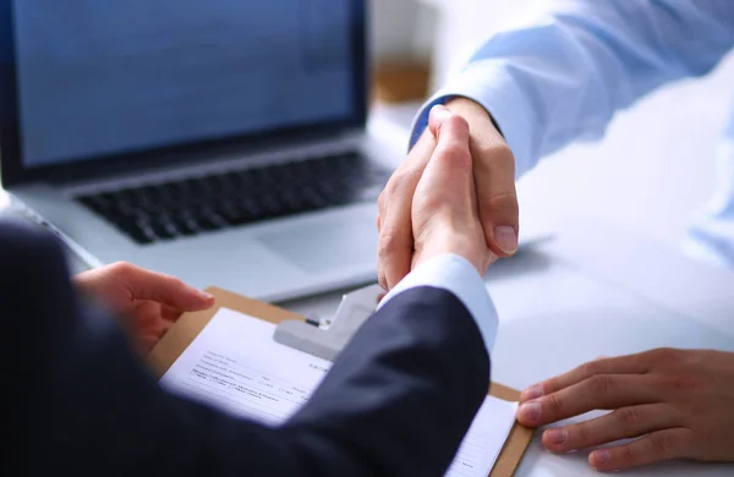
Question: Please identify which of the surface at (718, 255) and the metal clipboard clip near (332, 329) is nearest the camera. Reply in plain English.
Answer: The metal clipboard clip near (332, 329) is in front.

Question: Please give distance of the metal clipboard clip near (332, 329) from the laptop keyboard near (237, 197). Reply in plain English.
Answer: Roughly 246mm in a straight line.

Question: Could you estimate how far the laptop keyboard near (237, 197) is from the camera? Reply in plain English.
Answer: Somewhere near 1113mm.

Question: distance from camera to the surface at (279, 247)? Reply in plain English.
Answer: Roughly 1038mm from the viewpoint.

